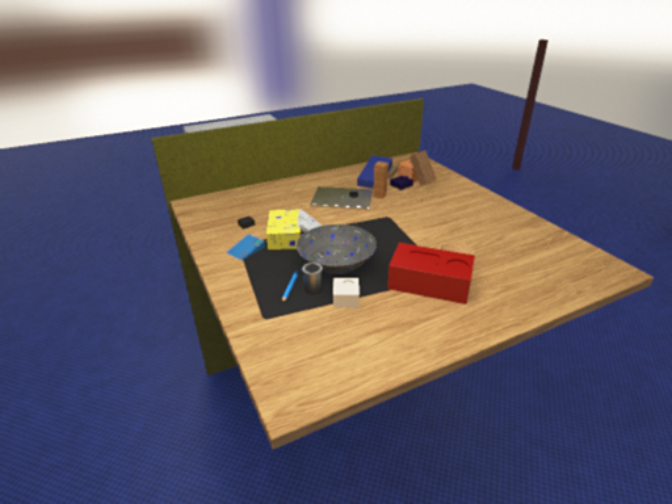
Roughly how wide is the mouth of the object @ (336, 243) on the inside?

~20.2 cm

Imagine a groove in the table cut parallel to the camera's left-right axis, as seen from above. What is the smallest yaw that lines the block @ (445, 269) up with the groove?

~19°

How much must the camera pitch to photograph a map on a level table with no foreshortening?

~58°

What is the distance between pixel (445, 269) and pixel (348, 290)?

~22.9 cm

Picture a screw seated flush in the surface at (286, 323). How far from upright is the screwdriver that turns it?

~0°

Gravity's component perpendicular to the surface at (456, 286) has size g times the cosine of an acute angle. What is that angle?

~90°

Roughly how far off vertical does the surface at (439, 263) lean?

~87°

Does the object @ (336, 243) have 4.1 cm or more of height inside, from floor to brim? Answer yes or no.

yes

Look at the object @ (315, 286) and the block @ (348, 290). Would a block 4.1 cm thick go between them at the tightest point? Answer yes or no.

no

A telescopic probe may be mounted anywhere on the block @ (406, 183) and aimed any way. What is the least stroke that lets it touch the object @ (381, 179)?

~6.6 cm

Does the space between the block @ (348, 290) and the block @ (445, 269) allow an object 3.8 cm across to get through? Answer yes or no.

yes

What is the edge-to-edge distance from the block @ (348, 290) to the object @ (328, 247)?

~2.5 cm

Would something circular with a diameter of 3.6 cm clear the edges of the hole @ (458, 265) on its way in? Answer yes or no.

yes

